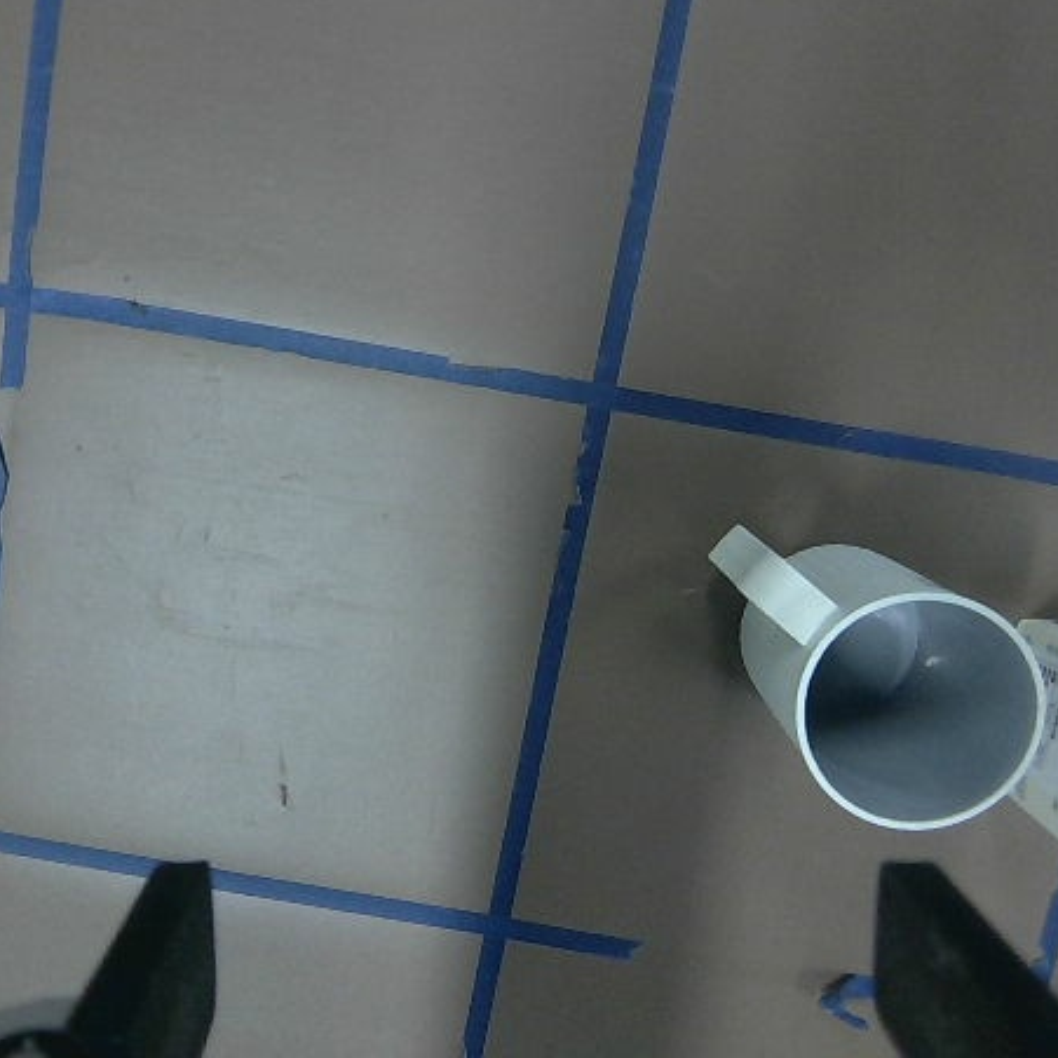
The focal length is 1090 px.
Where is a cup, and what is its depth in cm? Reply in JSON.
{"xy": [906, 693], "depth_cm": 44.9}
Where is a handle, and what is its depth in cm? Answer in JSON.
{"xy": [765, 578], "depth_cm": 37.6}
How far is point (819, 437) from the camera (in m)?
0.445
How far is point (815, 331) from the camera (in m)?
0.439
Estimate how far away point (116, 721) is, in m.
0.472
